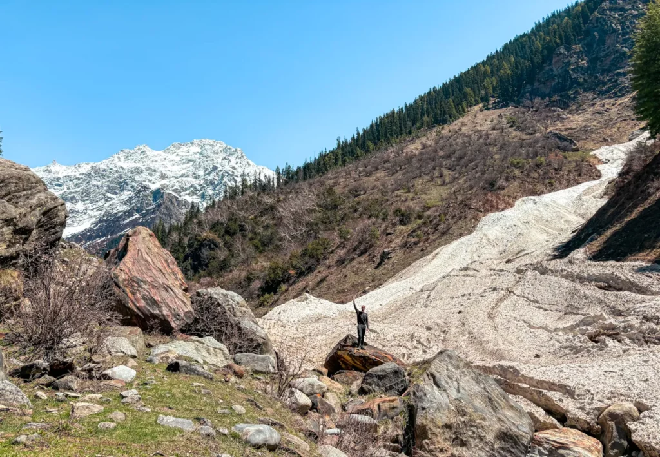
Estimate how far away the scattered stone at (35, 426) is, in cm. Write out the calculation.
Endpoints: (23, 425), (48, 426)
Real size ≈ 30.8 cm
Apparent size = √((48 − 23)² + (426 − 425)²) = 25 px
Focal length ≈ 420 px
Depth = focal length × real size ÷ apparent size = 420 × 30.8 ÷ 25 = 517.4 cm
